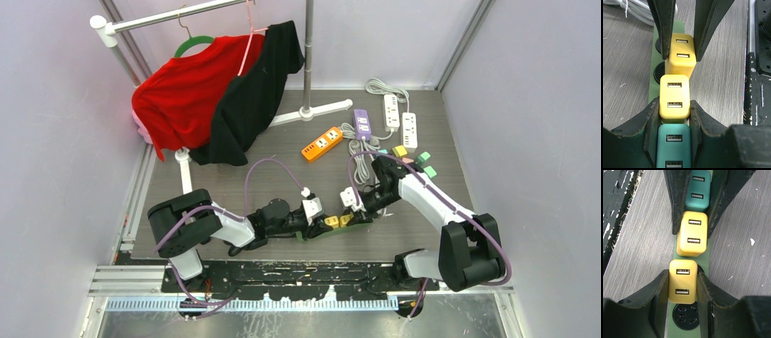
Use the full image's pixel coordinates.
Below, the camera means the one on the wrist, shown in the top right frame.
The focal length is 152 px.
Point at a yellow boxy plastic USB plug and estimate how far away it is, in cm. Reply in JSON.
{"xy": [675, 94], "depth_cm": 12.7}
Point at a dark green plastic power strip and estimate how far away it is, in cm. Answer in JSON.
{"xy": [653, 87], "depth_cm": 18.5}
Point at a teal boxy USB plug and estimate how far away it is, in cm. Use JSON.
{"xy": [673, 143], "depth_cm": 11.0}
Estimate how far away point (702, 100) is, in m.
0.216
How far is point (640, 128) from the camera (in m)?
0.078
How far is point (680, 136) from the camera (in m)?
0.114
